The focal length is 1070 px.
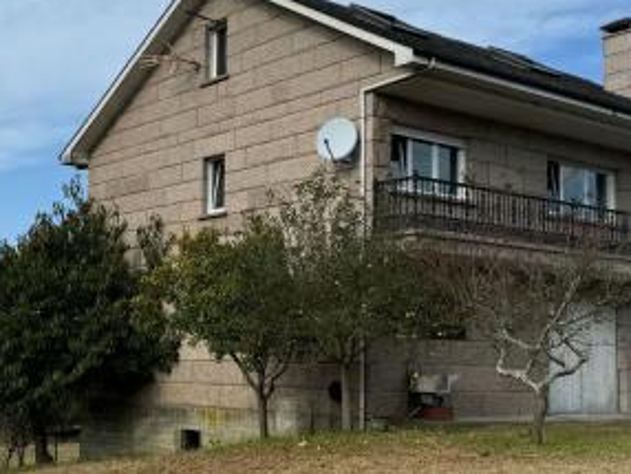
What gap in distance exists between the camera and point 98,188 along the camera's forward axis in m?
23.7

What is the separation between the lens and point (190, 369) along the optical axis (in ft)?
67.0

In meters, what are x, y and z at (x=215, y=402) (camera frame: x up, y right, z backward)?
(-3.08, -1.86, -19.74)

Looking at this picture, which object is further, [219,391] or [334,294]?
[219,391]

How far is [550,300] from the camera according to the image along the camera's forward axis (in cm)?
1405

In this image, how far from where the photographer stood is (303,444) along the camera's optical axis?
14.5 metres

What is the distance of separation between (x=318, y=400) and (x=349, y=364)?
1.60m

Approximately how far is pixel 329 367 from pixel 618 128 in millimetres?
7364

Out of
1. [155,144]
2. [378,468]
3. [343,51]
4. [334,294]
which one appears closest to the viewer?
[378,468]

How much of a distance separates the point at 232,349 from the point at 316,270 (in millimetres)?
2099

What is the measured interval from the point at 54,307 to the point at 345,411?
6048mm

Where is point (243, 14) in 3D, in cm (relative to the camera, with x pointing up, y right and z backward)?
(423, -137, -2043)

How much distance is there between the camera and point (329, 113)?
60.4 feet

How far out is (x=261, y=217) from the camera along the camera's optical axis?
16.5 meters

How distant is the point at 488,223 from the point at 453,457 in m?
7.03

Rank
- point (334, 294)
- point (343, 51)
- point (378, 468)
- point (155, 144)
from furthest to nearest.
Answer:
1. point (155, 144)
2. point (343, 51)
3. point (334, 294)
4. point (378, 468)

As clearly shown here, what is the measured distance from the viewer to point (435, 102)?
1853cm

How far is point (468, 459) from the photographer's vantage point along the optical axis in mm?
11719

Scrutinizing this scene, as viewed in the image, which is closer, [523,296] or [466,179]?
[523,296]

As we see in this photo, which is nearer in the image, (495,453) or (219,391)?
(495,453)

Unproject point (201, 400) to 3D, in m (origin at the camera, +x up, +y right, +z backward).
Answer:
(-3.09, -2.14, -20.06)

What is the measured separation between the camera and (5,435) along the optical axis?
20.5 meters

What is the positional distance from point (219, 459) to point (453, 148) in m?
8.02
